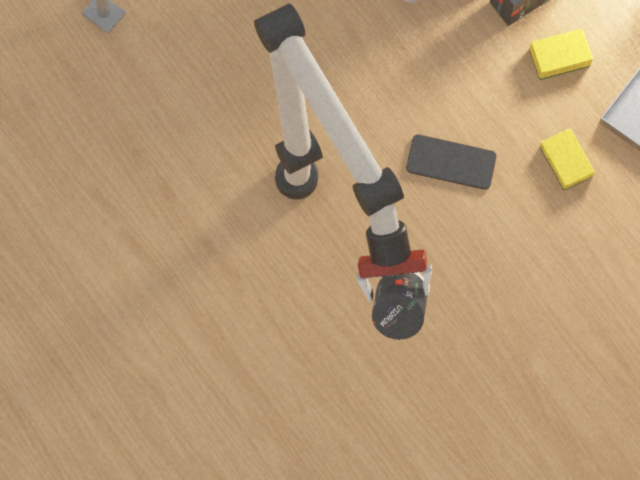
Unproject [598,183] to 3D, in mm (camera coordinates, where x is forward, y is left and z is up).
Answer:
(4600, -520, 105)

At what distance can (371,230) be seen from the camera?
13.664 ft

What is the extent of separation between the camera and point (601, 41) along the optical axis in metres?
4.688

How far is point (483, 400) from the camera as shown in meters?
4.464

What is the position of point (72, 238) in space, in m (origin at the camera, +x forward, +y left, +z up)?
(4.529, 0.455, 0.003)

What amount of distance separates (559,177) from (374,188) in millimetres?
596

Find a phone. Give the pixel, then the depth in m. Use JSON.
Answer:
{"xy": [451, 161], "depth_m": 4.594}

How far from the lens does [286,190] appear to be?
4.538 m

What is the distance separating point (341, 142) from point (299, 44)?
17.7 centimetres

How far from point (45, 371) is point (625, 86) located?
120.6cm

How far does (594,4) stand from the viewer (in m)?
4.711

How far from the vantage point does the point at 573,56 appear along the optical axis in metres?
4.638

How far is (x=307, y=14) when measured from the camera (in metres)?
4.682

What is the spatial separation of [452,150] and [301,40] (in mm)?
611

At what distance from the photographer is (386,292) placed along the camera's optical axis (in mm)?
4180
